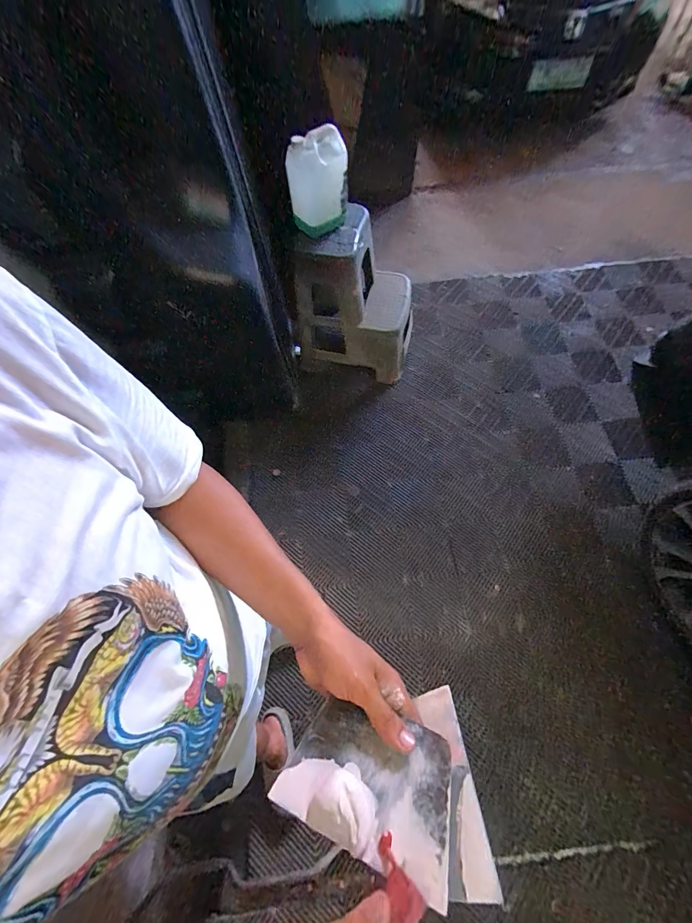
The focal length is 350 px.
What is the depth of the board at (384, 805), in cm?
29.4
